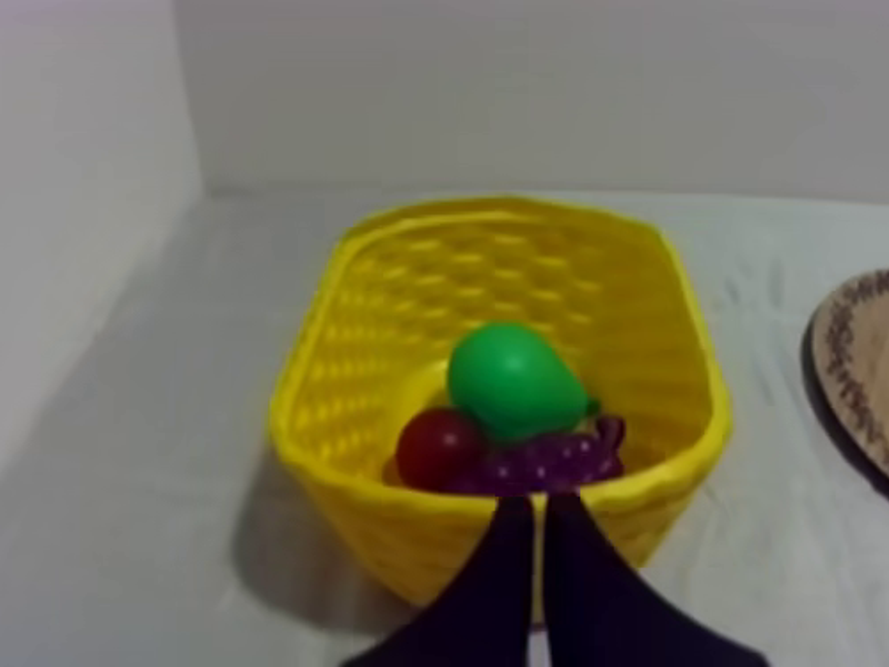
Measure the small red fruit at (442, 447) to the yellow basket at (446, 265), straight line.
It comes to 12.2 centimetres.
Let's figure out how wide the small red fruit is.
About 4.5 centimetres, judging by the image.
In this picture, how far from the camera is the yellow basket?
It's 39.9 centimetres away.
